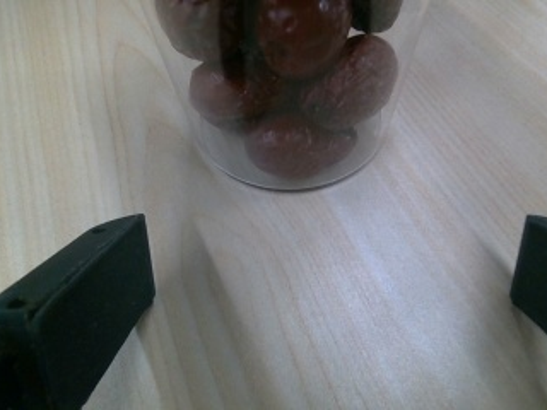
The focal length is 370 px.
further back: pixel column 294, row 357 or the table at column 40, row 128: The table at column 40, row 128
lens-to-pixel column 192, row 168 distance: 0.115 m
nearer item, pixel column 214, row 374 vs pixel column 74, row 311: Pixel column 74, row 311
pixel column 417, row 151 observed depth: 0.113 m
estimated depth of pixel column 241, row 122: 0.090 m
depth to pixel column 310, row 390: 0.085 m
